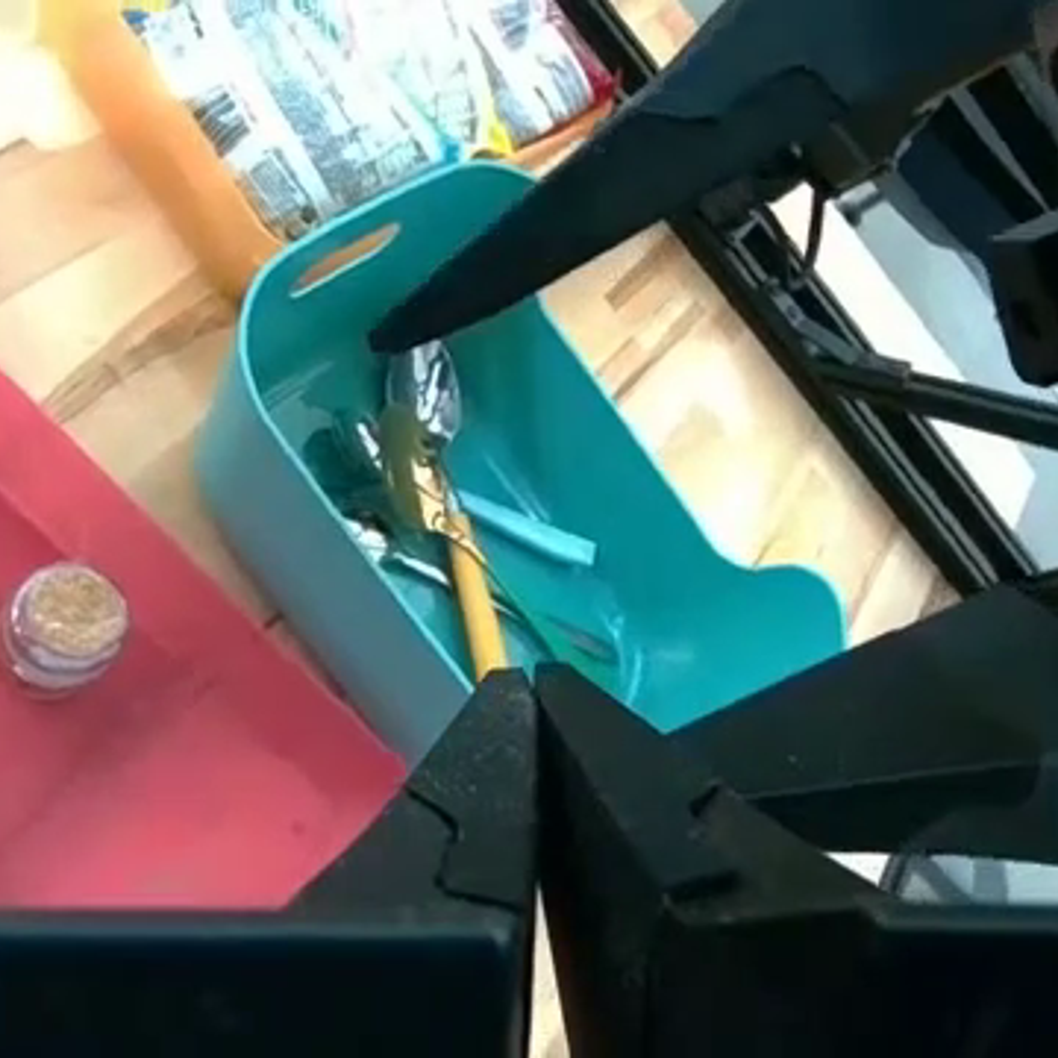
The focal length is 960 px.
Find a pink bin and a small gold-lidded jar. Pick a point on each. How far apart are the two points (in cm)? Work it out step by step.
Pink bin: at (171, 792), depth ≈ 37.2 cm
Small gold-lidded jar: at (66, 615), depth ≈ 31.5 cm
Difference across the image ≈ 7.6 cm
Depth difference = 37.2 − 31.5 = 5.7 cm
Straight-line distance = √(difference across the image² + depth difference²) = √(7.6² + 5.7²) = 9.5 cm
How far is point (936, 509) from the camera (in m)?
0.669
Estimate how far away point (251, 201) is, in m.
0.418
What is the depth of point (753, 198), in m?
0.622
